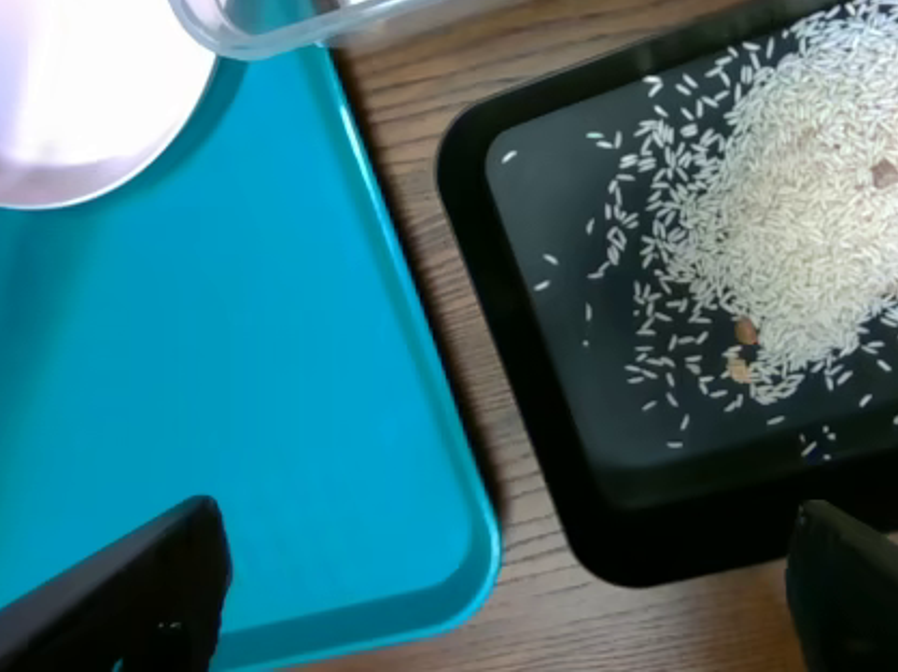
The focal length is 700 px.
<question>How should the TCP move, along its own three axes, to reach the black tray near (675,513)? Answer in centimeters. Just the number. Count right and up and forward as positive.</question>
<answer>(7.0, -13.7, 15.2)</answer>
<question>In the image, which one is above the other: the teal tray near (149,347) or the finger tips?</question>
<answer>the teal tray near (149,347)</answer>
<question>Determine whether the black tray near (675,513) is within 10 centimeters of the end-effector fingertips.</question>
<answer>no</answer>
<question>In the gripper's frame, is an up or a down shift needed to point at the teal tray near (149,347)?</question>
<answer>down</answer>
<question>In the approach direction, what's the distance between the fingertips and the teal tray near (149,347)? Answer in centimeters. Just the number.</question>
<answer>19.6</answer>
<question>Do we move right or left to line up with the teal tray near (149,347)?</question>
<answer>left</answer>
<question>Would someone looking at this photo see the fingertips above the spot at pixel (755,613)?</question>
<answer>yes</answer>
